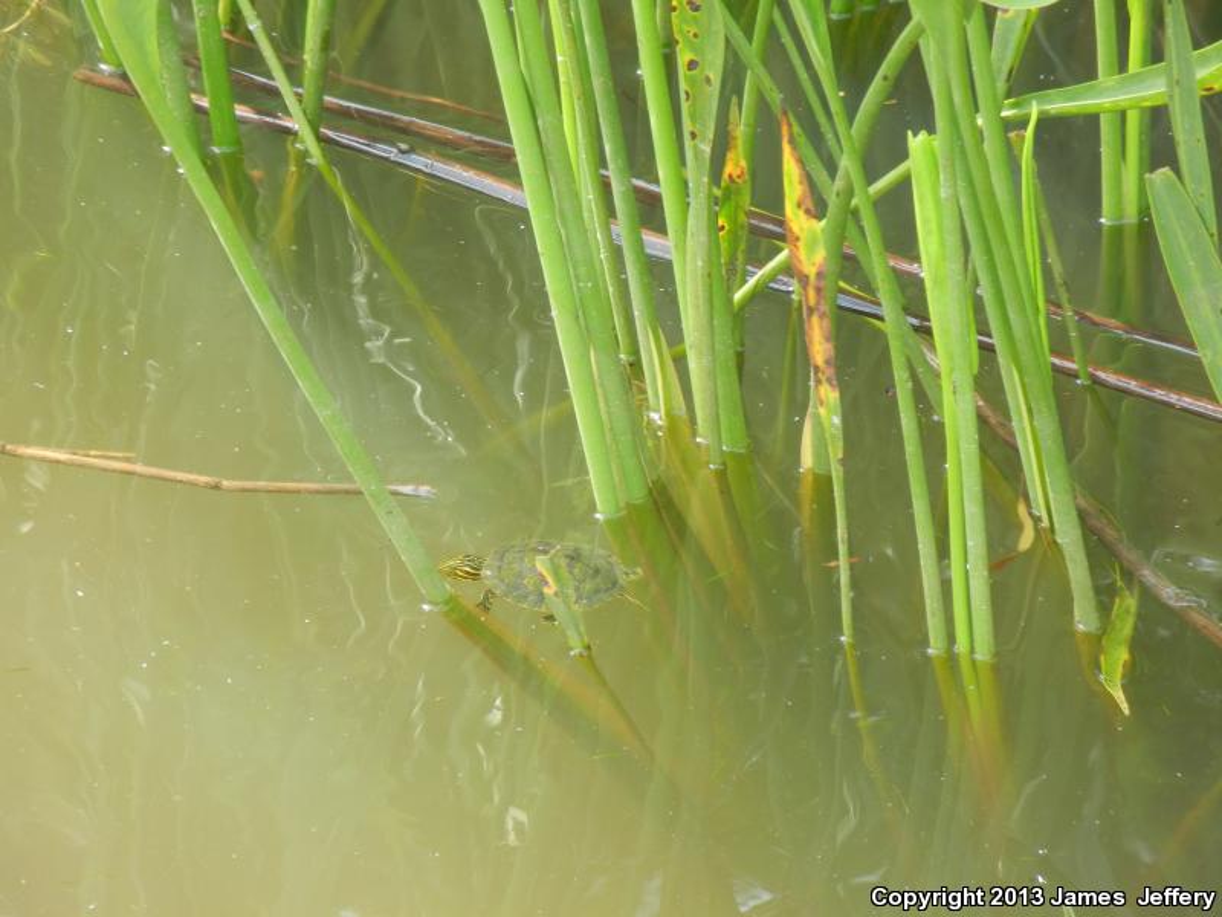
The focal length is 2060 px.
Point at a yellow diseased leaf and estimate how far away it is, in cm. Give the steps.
Position in the image: (808, 269)
Edges: (784, 113), (836, 413)
Span in the image = √((836 - 784)² + (413 - 113)²) = 304 px
Actual span ≈ 11.8 cm
Distance = focal length · actual span / span in the image = 2060 · 11.8 / 304 = 80.0 cm
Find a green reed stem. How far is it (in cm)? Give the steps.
Position in the image: (955, 372)
Edges: (932, 138), (964, 651)
Span in the image = √((964 - 932)² + (651 - 138)²) = 514 px
Actual span ≈ 19.5 cm
Distance = focal length · actual span / span in the image = 2060 · 19.5 / 514 = 78.2 cm
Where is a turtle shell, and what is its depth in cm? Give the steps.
Position in the image: (568, 557)
Edges: (483, 570), (631, 575)
Span in the image = √((631 - 483)² + (575 - 570)²) = 148 px
Actual span ≈ 6.6 cm
Distance = focal length · actual span / span in the image = 2060 · 6.6 / 148 = 91.9 cm
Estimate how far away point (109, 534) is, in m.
0.940
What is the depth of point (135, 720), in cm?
85.6
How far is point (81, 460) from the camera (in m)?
0.972
